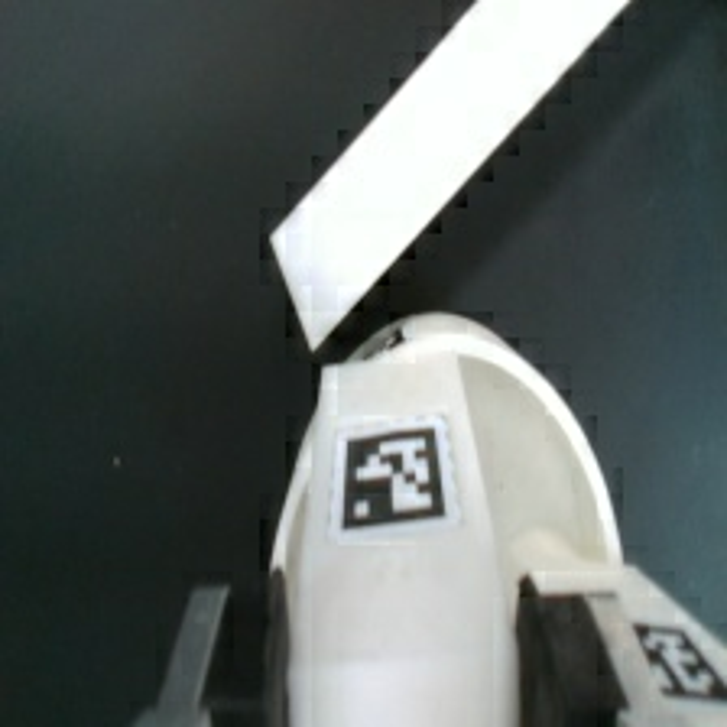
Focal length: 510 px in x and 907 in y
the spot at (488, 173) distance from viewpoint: 161 mm.
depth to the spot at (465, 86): 129 mm.
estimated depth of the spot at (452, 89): 129 mm.
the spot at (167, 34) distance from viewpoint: 155 mm.
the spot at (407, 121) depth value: 129 mm.
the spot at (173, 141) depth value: 157 mm.
